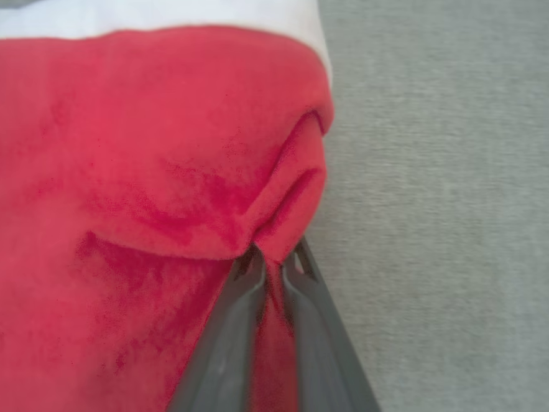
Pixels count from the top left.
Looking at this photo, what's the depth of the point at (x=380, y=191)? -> 12 cm
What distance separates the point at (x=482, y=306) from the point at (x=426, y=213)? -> 4 cm
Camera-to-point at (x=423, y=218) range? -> 12 cm
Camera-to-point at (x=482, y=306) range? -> 11 cm
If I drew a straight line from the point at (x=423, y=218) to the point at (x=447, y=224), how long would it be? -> 1 cm
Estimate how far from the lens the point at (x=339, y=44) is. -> 13 cm
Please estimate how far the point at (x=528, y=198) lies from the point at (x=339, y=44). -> 10 cm
